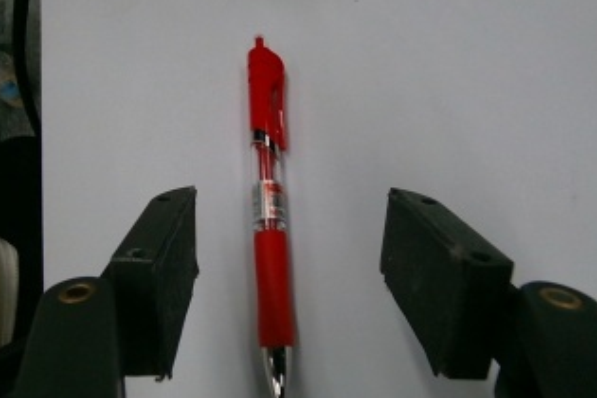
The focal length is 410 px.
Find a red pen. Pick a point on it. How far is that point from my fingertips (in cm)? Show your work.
Where the fingertips would meet: at (282, 211), depth ≈ 11.2 cm
Red pen: at (266, 65), depth ≈ 18.0 cm
Ahead = object depth - fingertip depth = 18.0 - 11.2 = 6.8 cm
Right of the fingertips ≈ -0.2 cm
Down from the fingertips ≈ -6.0 cm
Distance = √(ahead² + right² + down²) = √(6.8² + (-0.2)² + (-6.0)²) = 9.1 cm
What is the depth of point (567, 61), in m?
0.18
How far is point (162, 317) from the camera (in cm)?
7.2
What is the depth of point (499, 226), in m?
0.15
